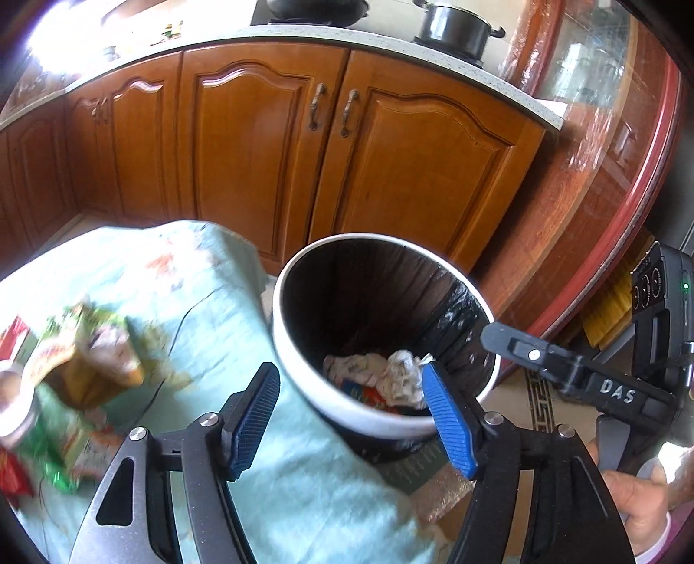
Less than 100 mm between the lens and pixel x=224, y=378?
nope

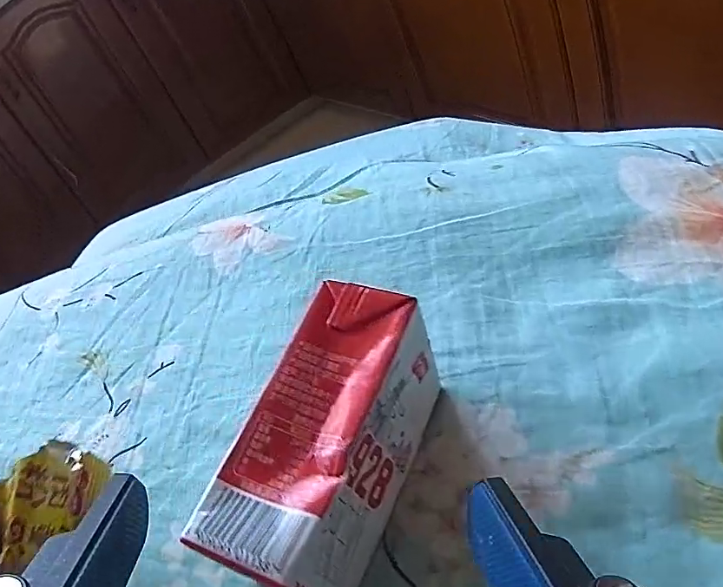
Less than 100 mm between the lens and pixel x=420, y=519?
nope

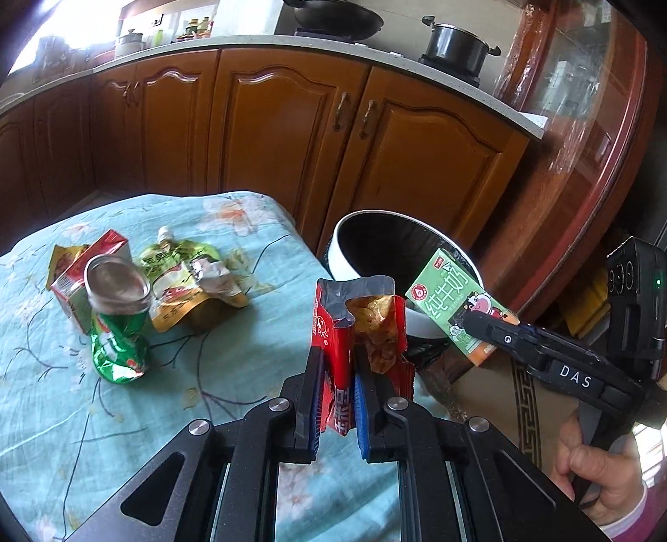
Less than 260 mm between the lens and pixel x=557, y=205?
nope

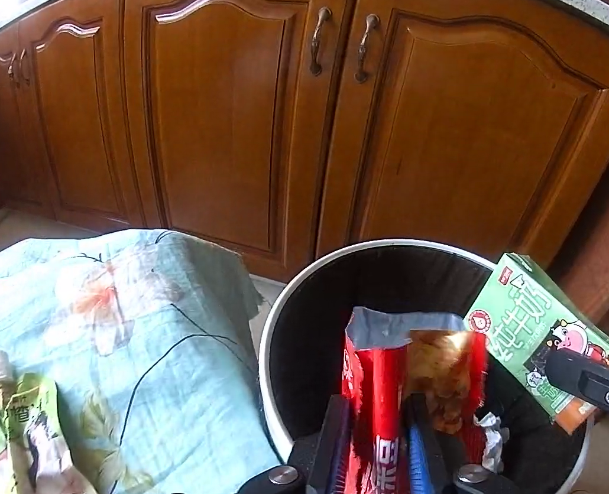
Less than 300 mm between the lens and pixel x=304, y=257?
nope

